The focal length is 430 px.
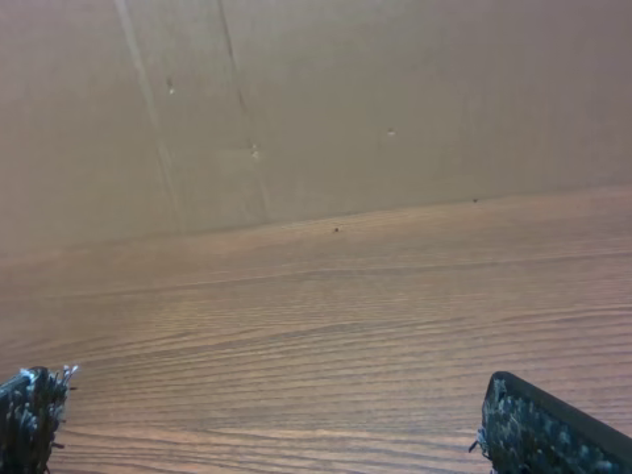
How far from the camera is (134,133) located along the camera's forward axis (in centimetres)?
62.0

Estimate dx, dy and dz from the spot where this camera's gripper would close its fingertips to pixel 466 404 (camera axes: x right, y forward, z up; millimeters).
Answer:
(114, 216, -84)

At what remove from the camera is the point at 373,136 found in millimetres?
589

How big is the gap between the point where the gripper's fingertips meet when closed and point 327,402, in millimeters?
253

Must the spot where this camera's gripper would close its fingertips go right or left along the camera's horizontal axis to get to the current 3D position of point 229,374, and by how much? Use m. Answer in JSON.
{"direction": "left", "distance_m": 0.068}

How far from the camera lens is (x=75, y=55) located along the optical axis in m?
0.579

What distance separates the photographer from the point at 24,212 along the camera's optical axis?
2.299ft

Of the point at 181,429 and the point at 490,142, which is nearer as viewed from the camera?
the point at 181,429

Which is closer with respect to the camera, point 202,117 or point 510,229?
point 510,229

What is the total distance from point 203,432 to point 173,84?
465 mm

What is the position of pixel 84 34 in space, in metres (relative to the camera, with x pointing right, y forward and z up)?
(-0.324, 0.566, 0.284)

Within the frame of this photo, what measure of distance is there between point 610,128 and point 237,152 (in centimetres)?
48.1

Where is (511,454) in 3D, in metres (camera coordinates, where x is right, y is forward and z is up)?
(0.038, 0.088, -0.043)

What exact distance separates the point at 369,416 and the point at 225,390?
12.2 cm

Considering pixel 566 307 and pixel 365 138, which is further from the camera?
pixel 365 138

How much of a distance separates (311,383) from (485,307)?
6.86 inches

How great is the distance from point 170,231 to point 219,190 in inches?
4.59

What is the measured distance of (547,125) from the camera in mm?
563

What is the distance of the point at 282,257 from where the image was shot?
55.7 cm

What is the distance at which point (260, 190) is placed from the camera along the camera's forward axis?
25.17 inches

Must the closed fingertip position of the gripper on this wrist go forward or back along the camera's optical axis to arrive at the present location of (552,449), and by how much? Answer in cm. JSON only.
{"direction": "back", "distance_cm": 1.9}

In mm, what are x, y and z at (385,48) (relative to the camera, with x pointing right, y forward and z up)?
(85, 541, 237)

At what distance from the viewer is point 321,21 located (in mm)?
535

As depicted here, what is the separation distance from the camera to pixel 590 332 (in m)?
0.356

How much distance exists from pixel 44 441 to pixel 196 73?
57.4 cm

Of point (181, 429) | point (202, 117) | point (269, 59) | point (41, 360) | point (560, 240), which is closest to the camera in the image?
point (181, 429)

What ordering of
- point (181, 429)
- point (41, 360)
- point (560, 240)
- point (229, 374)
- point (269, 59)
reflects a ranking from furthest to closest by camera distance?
1. point (269, 59)
2. point (560, 240)
3. point (41, 360)
4. point (229, 374)
5. point (181, 429)
